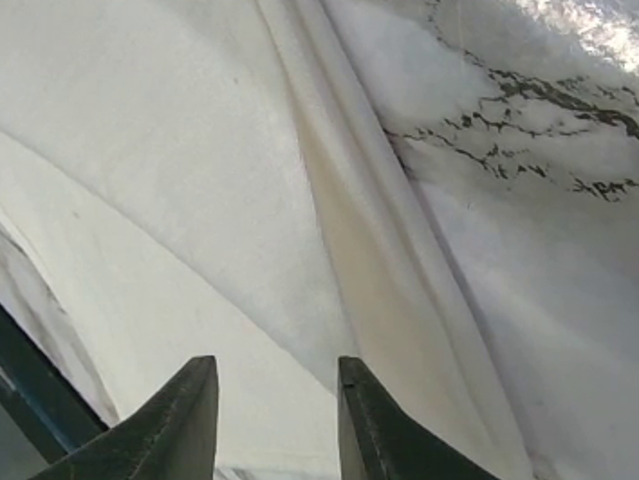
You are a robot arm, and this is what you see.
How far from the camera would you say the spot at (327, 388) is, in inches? Approximately 9.1 in.
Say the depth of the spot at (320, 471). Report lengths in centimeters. Maybe 25.7 cm.
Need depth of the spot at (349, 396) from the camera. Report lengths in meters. Roughly 0.117 m.
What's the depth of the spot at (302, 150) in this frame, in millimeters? 189 mm.
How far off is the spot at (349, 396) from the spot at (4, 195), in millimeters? About 292 mm apart.
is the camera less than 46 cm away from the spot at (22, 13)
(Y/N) Y
